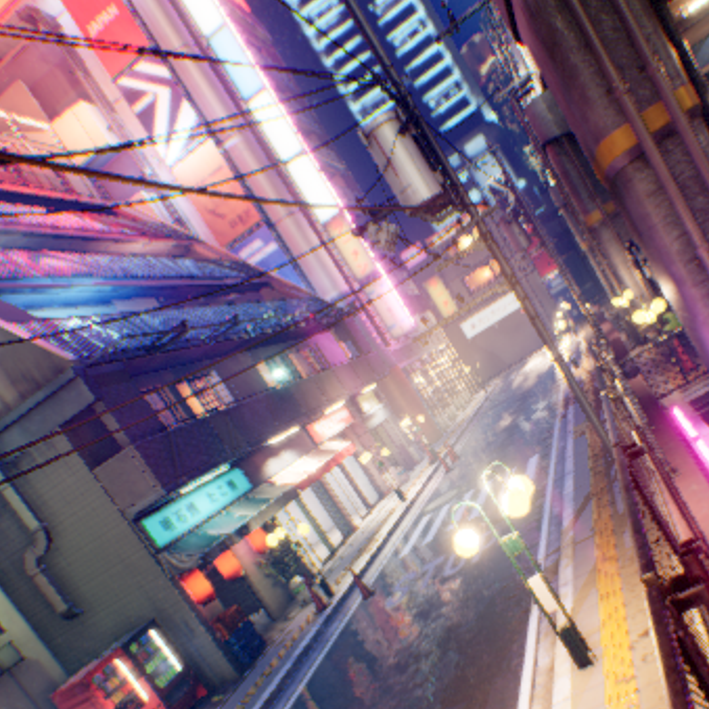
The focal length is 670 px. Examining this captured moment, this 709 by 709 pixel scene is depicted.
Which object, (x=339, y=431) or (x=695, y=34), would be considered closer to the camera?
(x=695, y=34)

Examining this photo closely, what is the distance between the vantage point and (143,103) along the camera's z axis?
3657 cm

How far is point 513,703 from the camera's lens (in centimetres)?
700

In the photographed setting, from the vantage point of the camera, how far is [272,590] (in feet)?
60.0

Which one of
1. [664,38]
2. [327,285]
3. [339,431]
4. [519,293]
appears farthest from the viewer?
[327,285]

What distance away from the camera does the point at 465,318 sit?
5885 centimetres

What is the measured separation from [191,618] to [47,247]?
50.6 ft

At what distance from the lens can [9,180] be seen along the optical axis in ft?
97.4

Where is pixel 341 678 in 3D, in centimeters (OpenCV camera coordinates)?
(-22, 567, 1118)

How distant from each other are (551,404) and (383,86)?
1608 cm

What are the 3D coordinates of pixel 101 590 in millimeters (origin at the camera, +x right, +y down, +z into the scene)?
(-5483, 5333, 15421)

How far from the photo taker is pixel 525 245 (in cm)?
2800

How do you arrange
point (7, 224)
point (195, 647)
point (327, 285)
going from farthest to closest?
1. point (327, 285)
2. point (7, 224)
3. point (195, 647)

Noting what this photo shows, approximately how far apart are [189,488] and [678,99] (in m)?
12.6

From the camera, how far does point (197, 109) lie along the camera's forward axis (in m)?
36.4

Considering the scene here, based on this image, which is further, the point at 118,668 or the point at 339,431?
the point at 339,431

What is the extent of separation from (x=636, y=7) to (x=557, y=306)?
159 ft

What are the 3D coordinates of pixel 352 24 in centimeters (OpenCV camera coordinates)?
(85, -3815, 8753)

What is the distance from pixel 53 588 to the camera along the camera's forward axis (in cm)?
1547

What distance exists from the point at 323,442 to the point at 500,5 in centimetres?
1538

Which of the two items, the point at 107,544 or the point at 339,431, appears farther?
the point at 339,431

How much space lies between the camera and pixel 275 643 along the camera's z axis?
50.8 feet

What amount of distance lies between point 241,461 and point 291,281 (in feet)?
55.8
